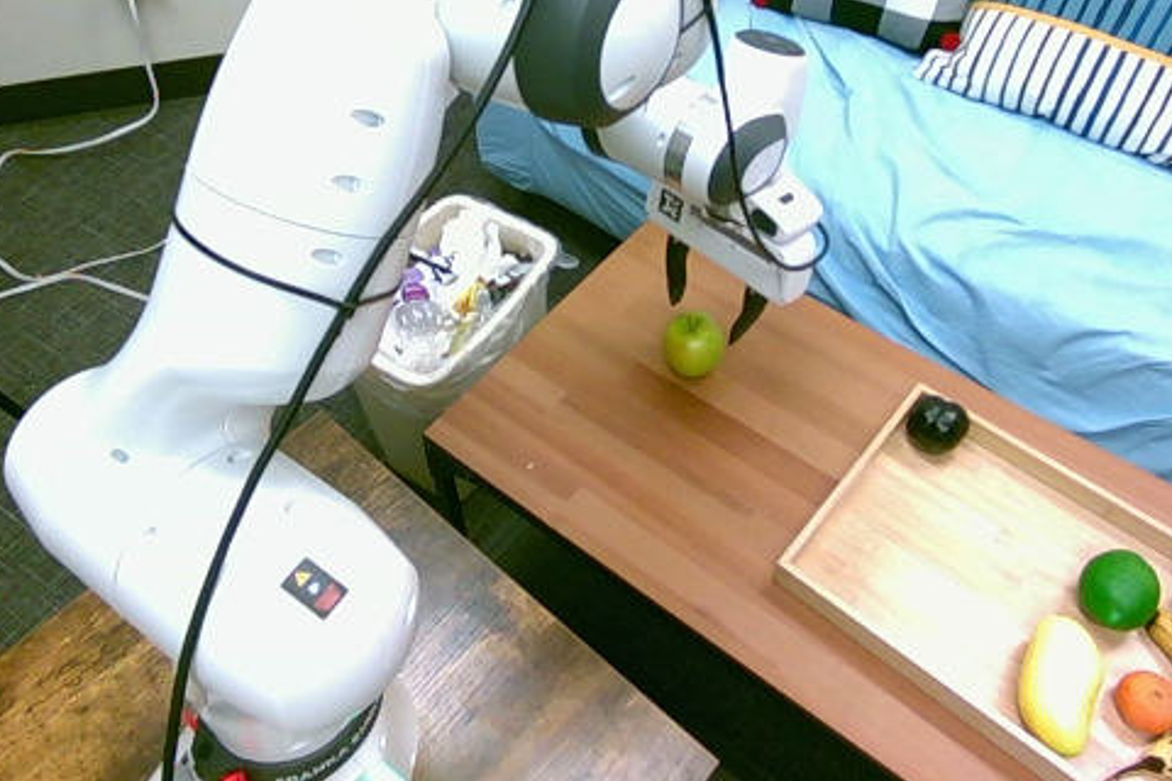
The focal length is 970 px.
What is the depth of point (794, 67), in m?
0.86
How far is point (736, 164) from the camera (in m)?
0.82
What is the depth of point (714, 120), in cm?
83.5
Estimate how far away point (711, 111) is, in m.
0.84
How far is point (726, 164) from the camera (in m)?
0.82
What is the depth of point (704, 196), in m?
0.85
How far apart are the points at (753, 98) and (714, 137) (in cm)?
5.5
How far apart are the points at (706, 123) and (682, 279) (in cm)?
30.9
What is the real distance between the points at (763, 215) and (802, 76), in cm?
13.8
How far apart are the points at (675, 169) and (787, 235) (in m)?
0.15
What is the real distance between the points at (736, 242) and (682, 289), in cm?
13.9
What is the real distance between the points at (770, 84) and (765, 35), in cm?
6.4
